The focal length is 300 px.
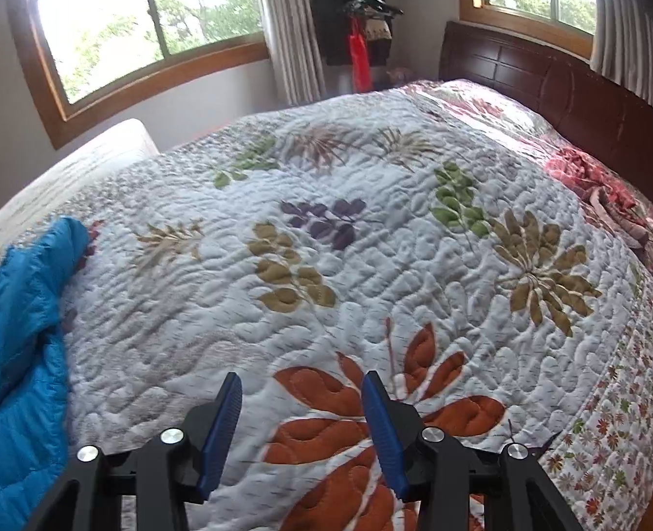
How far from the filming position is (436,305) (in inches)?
8.13

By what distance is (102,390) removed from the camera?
0.14m

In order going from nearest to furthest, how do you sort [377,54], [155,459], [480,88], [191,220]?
[155,459], [191,220], [480,88], [377,54]

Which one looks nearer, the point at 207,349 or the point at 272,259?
the point at 207,349

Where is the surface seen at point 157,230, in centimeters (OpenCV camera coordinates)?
(-15.4, -3.6, 24.2)

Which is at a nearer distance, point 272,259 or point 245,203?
point 272,259

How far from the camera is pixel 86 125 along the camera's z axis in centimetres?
117.5

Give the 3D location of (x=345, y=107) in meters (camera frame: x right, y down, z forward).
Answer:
(0.034, -0.254, 0.433)

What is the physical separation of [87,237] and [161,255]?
12.9 cm

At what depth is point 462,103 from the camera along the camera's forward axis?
1.41 metres

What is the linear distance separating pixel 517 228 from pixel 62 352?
405mm

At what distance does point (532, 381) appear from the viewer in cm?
16.3

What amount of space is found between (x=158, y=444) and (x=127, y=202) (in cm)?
34.3

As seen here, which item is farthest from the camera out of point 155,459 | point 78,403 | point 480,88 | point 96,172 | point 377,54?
point 377,54

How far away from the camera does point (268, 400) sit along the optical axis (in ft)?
0.45

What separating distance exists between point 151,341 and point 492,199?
0.32 metres

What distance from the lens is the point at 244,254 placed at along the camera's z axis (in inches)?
8.47

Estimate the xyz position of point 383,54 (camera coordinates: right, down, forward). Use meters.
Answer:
(0.455, -1.580, 1.791)

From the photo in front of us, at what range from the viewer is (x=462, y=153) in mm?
304

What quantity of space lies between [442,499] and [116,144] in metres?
0.86

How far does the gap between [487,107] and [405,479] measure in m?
1.81

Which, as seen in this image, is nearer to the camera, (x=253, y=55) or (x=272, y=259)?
(x=272, y=259)

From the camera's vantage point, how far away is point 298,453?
12.0 cm
